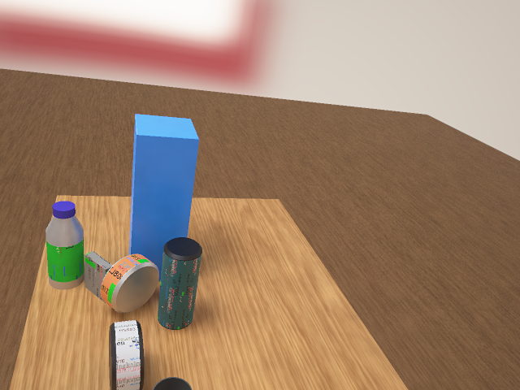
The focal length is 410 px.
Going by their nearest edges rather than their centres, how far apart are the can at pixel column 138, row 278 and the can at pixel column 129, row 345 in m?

0.06

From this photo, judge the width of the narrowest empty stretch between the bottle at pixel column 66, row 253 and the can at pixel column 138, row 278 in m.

0.07

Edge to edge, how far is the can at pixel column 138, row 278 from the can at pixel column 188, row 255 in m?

0.02

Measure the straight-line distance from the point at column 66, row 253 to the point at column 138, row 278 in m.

0.12

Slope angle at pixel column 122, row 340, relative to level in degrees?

15

